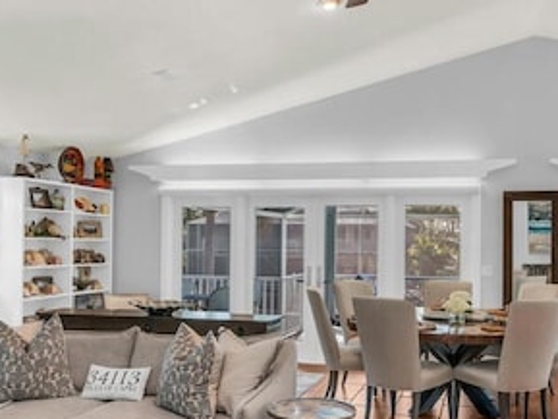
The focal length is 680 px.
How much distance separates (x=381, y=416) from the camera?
5194mm

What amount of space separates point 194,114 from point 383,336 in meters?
3.55

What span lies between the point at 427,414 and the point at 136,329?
244 centimetres

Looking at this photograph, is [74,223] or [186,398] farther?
[74,223]

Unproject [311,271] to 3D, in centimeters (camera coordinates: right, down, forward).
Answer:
(37, 69, 748)

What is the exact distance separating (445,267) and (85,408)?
4347 mm

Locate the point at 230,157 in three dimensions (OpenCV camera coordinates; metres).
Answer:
(-0.51, -0.56, 7.67)

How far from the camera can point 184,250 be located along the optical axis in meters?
7.94

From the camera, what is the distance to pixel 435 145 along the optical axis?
6.95m

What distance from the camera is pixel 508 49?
6.77 m

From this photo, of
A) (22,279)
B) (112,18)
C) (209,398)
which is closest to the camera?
(209,398)

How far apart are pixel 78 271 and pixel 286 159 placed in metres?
2.59

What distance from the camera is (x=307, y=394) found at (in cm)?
582

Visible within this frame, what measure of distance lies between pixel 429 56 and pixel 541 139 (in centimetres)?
138

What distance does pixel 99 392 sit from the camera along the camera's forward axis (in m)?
3.82

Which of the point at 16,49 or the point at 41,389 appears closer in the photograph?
the point at 41,389

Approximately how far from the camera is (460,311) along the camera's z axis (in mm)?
5163

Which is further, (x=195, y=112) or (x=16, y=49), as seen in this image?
(x=195, y=112)

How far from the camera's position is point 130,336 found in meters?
4.13

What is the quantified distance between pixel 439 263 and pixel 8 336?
4451 mm

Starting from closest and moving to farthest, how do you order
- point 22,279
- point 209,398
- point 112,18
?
point 209,398
point 112,18
point 22,279

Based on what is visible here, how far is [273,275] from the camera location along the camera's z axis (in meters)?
7.63

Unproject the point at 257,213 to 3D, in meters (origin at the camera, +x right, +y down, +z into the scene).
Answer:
(-0.22, 0.05, 7.69)
